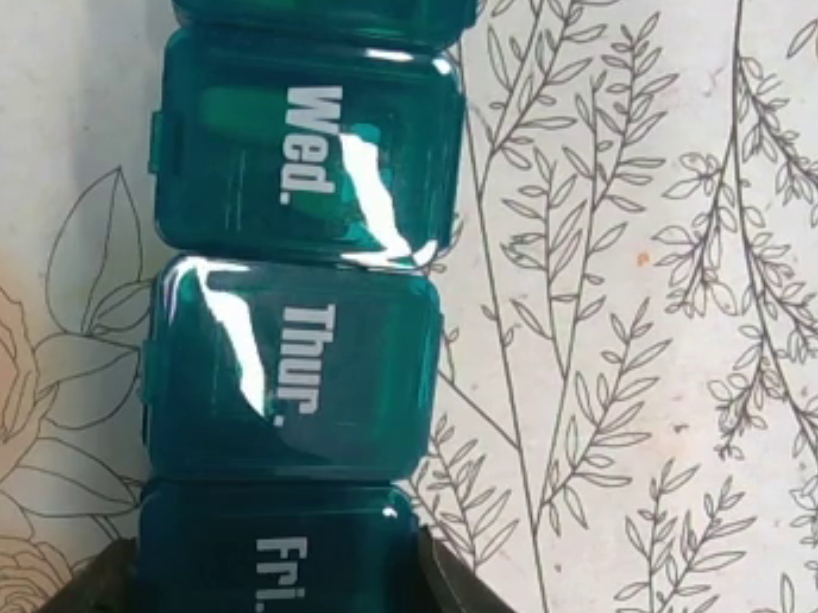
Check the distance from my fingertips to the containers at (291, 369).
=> 1.6 in
